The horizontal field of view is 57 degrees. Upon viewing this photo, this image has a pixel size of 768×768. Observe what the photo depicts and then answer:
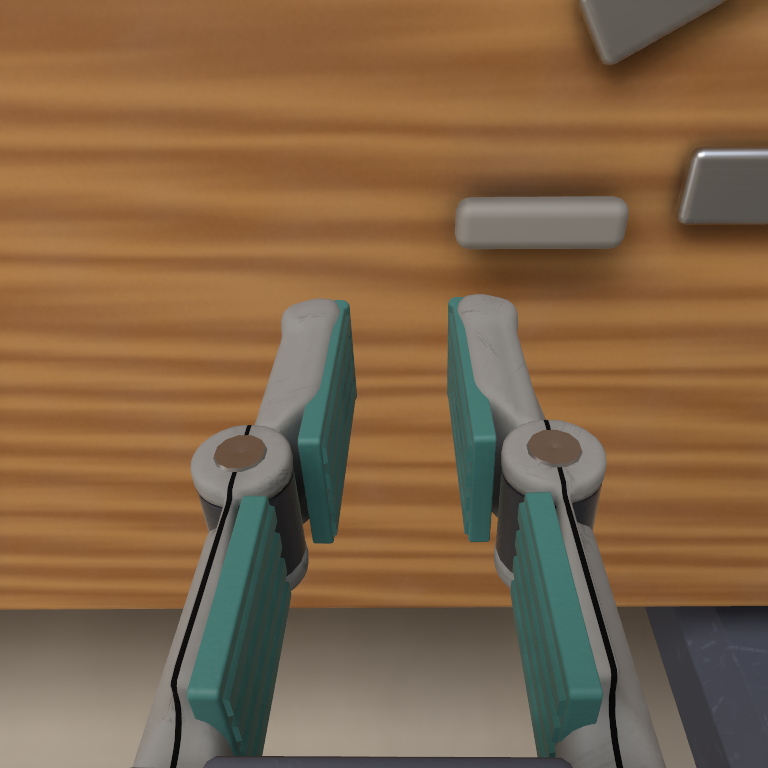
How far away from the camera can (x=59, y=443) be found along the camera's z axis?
13.13 inches

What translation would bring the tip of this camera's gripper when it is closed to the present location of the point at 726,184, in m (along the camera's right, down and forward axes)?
(0.116, -0.070, 0.106)

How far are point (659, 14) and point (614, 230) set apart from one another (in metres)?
0.066

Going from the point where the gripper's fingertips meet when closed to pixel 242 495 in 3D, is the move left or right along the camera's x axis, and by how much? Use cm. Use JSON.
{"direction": "left", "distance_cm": 2.3}

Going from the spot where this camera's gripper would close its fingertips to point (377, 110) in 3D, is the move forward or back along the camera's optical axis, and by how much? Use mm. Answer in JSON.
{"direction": "forward", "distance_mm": 102}

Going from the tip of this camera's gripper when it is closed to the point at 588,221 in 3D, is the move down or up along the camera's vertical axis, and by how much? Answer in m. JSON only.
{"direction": "up", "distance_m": 0.057}

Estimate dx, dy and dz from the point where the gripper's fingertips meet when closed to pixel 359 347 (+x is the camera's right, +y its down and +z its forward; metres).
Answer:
(-0.013, -0.016, 0.160)

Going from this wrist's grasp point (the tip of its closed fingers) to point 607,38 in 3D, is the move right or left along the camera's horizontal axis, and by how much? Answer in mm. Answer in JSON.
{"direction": "right", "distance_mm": 66}

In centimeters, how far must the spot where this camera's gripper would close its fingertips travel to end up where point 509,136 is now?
14.3

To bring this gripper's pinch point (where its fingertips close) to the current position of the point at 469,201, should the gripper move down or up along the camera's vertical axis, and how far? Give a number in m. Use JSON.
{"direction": "up", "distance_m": 0.064}

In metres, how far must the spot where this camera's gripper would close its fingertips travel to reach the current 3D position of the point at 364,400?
0.177

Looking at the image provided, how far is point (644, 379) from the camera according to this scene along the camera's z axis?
0.991 ft

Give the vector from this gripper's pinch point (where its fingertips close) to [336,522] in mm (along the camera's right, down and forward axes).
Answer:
(-11, 23, -17)

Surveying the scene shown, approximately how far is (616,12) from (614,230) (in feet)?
0.222

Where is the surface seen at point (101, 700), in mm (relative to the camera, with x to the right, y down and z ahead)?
(-333, 373, 824)

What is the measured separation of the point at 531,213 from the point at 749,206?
79 mm

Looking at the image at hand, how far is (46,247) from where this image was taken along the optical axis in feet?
0.894

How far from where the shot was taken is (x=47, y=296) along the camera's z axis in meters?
0.286

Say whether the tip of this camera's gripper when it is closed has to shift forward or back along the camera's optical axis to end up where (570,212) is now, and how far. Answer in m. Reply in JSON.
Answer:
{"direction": "forward", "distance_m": 0.104}

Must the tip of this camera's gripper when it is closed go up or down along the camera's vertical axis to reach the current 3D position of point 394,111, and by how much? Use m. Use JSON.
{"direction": "up", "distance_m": 0.094}
